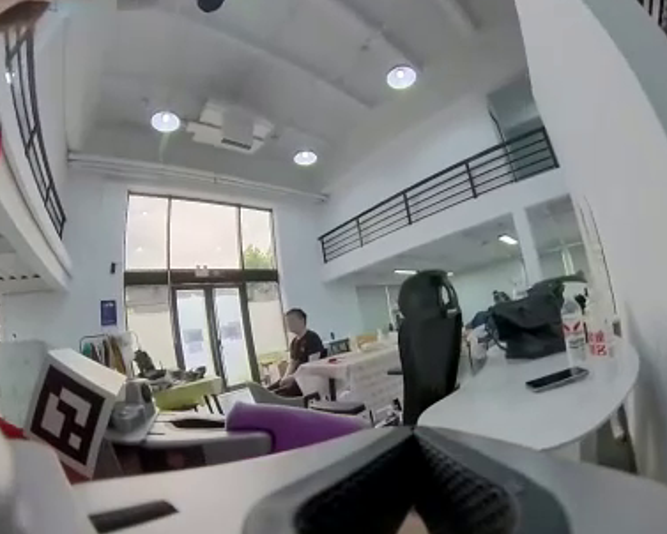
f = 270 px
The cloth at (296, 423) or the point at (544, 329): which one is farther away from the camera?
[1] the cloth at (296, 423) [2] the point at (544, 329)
[2] the point at (544, 329)
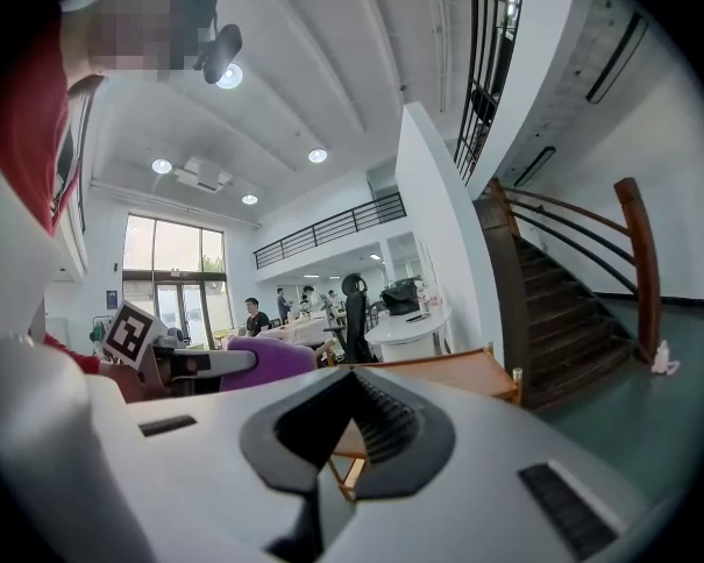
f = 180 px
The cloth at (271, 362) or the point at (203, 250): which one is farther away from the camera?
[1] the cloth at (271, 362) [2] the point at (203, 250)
[2] the point at (203, 250)
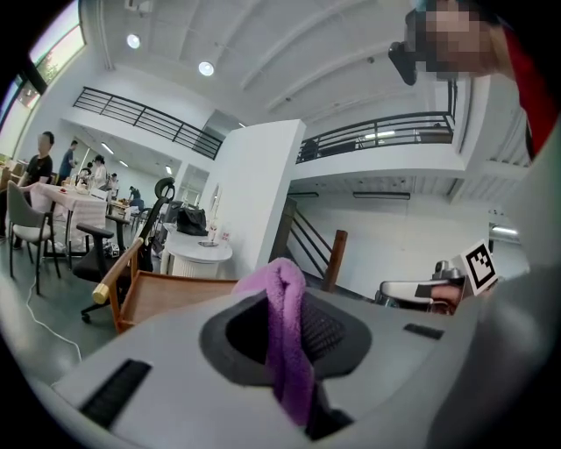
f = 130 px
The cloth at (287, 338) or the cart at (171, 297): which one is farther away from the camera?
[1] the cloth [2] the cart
[2] the cart
